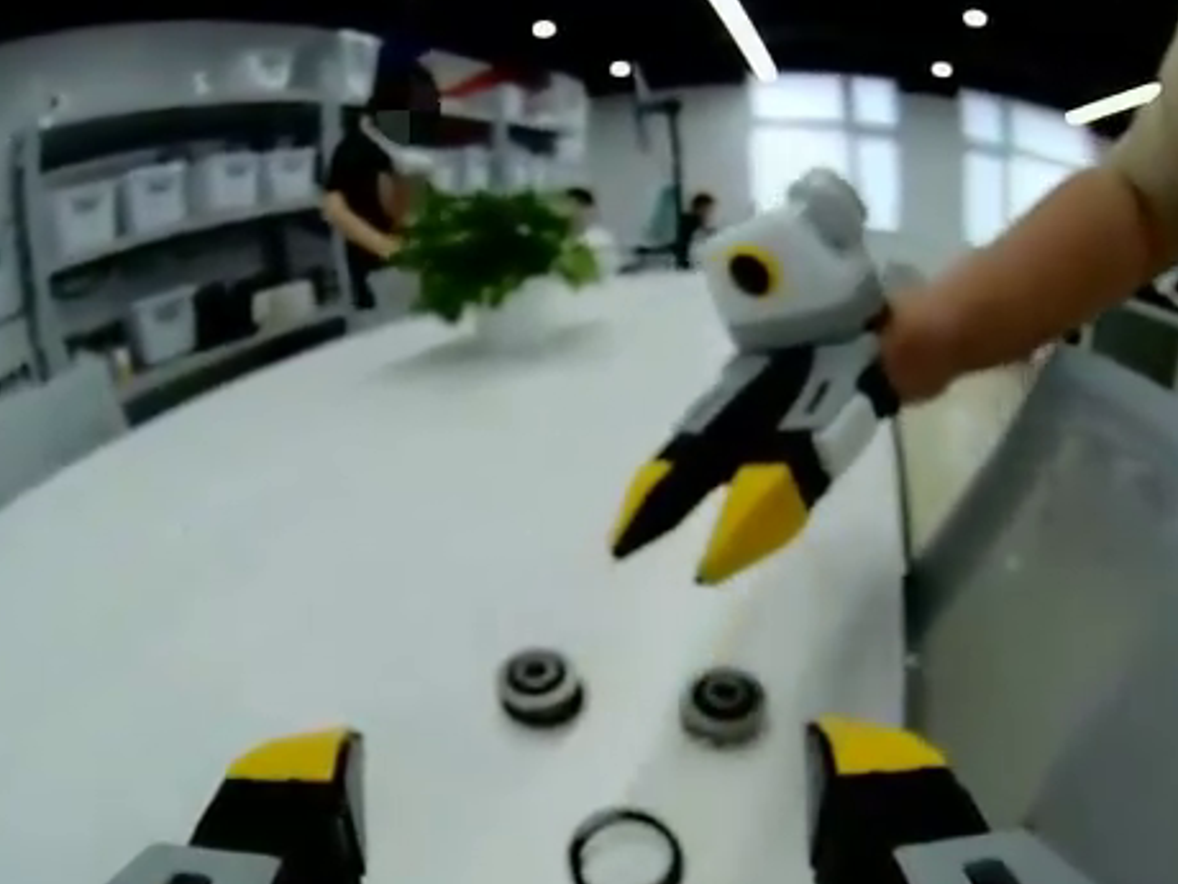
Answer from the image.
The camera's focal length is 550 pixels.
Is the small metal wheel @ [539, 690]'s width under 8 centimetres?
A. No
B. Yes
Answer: B
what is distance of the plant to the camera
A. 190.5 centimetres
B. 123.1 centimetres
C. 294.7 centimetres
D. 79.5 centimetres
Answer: D
